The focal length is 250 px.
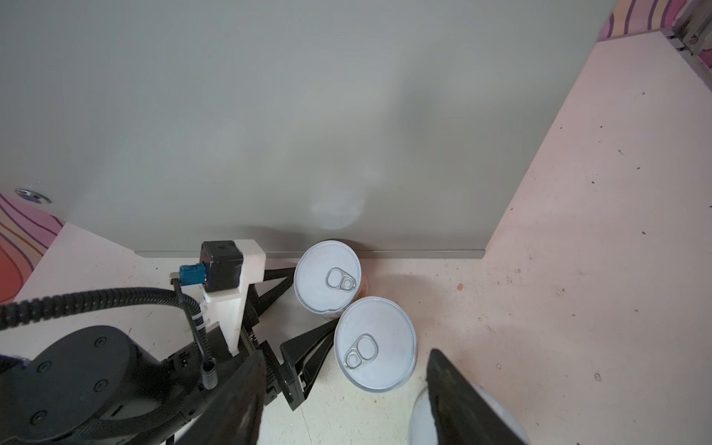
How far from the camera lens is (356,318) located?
0.786ft

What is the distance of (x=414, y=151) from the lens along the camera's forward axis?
0.549 feet

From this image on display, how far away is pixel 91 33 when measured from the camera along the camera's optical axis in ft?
0.40

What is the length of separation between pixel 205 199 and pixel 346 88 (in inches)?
7.29

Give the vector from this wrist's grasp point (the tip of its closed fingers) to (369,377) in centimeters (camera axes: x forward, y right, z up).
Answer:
(12.0, 2.5, -7.6)

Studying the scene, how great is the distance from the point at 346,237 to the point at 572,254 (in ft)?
0.81

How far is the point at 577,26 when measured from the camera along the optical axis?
10.1 cm

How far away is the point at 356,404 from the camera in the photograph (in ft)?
0.85

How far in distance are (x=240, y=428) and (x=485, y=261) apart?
29.3 cm

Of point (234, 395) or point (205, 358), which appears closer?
point (234, 395)

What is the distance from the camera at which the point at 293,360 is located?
0.21 m

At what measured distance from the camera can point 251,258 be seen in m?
0.21

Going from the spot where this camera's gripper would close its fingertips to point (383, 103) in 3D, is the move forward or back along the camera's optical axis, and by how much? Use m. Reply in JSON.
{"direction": "forward", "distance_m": 0.046}

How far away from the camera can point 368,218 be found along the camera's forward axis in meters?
0.25

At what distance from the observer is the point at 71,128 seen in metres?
0.18

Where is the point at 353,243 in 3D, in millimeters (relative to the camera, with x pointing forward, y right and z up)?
(302, 14, -25)

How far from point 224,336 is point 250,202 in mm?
118

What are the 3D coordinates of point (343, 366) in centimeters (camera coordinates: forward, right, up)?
(22.5, 0.2, -12.2)

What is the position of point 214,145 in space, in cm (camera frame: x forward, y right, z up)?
(18.1, -9.2, 5.2)

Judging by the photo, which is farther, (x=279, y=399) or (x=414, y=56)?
(x=279, y=399)

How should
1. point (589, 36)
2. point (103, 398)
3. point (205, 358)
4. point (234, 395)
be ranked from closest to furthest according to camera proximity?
point (234, 395), point (589, 36), point (103, 398), point (205, 358)

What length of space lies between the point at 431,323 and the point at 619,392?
6.13 inches

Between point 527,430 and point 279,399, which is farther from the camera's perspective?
point 279,399

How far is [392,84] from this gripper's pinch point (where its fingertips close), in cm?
12.6

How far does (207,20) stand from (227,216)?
19.2 cm

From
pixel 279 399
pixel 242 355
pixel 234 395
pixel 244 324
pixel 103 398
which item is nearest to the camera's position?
pixel 234 395

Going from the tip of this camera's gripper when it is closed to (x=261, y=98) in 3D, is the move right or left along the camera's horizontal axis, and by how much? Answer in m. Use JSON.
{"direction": "left", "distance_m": 0.045}
